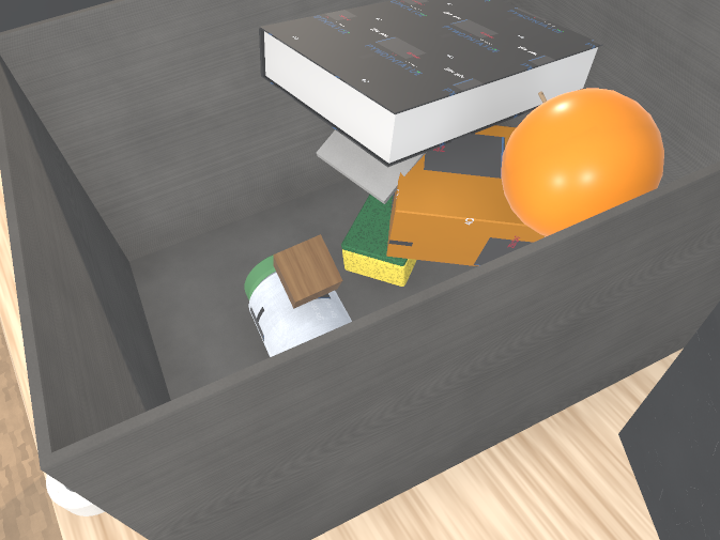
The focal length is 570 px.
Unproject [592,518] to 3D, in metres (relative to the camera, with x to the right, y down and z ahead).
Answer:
(0.150, 0.161, 0.365)

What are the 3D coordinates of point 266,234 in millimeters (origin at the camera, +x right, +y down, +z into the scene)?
(-87, -33, 535)

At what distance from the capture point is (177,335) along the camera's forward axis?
1.548 feet

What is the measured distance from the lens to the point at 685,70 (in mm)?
373

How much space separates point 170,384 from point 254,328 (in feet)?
0.255

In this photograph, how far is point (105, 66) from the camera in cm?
39.7

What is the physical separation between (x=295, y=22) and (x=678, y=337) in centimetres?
33.7

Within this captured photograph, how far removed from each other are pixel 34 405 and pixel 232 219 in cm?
36.1

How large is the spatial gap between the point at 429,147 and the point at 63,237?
0.693 feet

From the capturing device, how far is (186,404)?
0.193m

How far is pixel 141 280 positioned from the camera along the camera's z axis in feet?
1.675

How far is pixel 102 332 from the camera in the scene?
0.318 meters

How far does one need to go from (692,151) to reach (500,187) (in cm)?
15.1

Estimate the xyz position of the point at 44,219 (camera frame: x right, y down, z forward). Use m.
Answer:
(-0.165, -0.026, 0.300)

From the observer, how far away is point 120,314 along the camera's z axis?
0.386 metres

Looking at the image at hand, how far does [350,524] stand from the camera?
1.224 ft

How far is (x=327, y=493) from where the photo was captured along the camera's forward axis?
319 millimetres

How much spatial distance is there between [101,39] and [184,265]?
0.659ft
